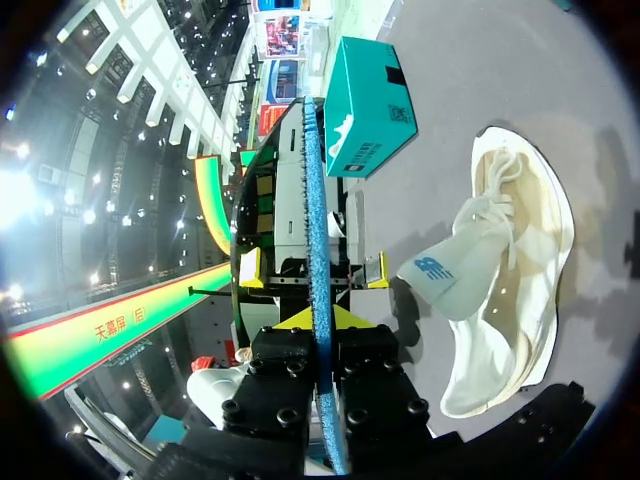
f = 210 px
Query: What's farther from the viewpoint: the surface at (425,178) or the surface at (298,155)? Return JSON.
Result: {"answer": "surface at (298,155)"}
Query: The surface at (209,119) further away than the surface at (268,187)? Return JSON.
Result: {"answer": true}
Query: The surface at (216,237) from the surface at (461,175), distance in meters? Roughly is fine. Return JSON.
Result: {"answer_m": 7.0}
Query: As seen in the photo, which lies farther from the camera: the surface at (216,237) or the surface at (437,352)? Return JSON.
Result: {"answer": "surface at (216,237)"}
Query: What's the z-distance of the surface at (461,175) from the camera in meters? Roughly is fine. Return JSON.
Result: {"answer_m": 0.3}
